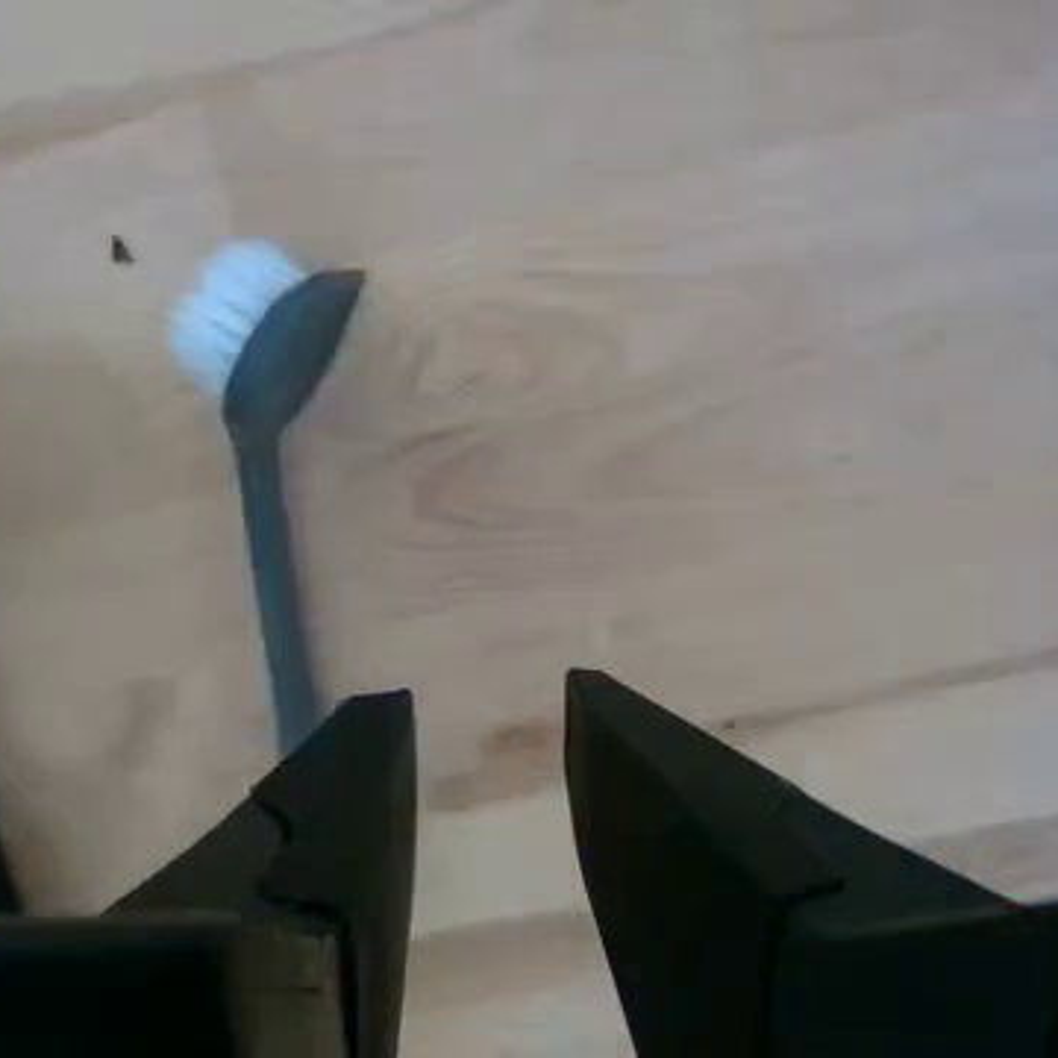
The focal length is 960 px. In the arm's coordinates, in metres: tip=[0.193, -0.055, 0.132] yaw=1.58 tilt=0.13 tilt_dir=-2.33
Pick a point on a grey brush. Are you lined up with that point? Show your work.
Grey brush: at (260, 483)
Spot straight below the gripper: (481, 471)
Error right in the image ≈ -0.058 m
Error up in the image ≈ -0.004 m
Image right, in the arm's axes = (cos(yaw), sin(yaw)) = (cos(1.58), sin(1.58)) = (-0.009, 1.000)
Image up, in the arm's axes = (-sin(yaw), cos(yaw)) = (-1.000, -0.009)
Move = error right × image right + error up × image up = -0.058 × (-0.009, 1.000) + (-0.004) × (-1.000, -0.009) = (0.005, -0.058) m
Goal = tip + move = (0.193, -0.055) + (0.005, -0.058) = (0.198, -0.113) m
Distance to move = √(0.005² + (-0.058)²) = 0.058 m
Lined up (within 0.02 m)? 0.058 ≥ 0.02, so no
